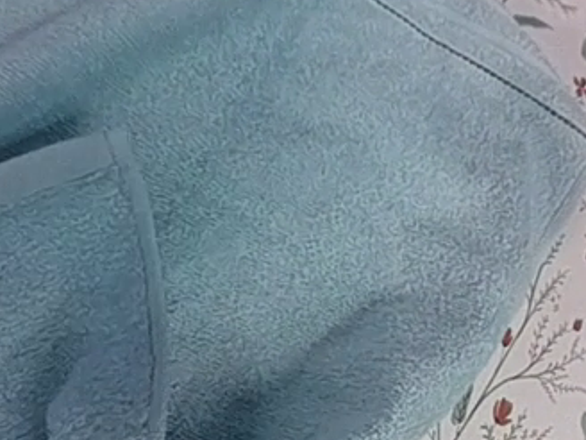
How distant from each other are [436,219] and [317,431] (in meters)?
0.104

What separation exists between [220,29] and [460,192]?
0.390ft

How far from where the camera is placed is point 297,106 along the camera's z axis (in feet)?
0.771

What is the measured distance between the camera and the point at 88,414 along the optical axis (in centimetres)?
15.8

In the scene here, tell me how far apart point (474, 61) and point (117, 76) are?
0.531 feet

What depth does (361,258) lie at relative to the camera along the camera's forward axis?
229mm

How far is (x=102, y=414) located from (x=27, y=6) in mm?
153

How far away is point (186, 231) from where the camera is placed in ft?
0.681

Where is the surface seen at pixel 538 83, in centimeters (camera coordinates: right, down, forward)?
(11.3, -6.1, 25.9)

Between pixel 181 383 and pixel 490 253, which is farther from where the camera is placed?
pixel 490 253

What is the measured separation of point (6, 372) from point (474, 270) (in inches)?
6.76

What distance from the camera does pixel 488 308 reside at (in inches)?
8.60

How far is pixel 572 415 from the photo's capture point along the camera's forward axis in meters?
0.257

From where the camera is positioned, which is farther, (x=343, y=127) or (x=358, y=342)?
(x=343, y=127)

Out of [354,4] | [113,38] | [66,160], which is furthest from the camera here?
[354,4]

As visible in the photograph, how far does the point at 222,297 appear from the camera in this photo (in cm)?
20.8

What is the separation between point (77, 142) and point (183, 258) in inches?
2.11

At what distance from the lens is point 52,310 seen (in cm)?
18.5

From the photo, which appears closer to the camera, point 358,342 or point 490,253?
point 358,342

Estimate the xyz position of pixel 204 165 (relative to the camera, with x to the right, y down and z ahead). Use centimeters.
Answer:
(-3.2, -1.9, 21.5)

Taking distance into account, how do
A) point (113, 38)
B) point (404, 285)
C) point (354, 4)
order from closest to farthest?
1. point (113, 38)
2. point (404, 285)
3. point (354, 4)

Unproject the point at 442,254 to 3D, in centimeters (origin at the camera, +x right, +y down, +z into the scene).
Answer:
(5.9, 1.4, 23.5)

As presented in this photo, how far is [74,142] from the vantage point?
7.10 inches
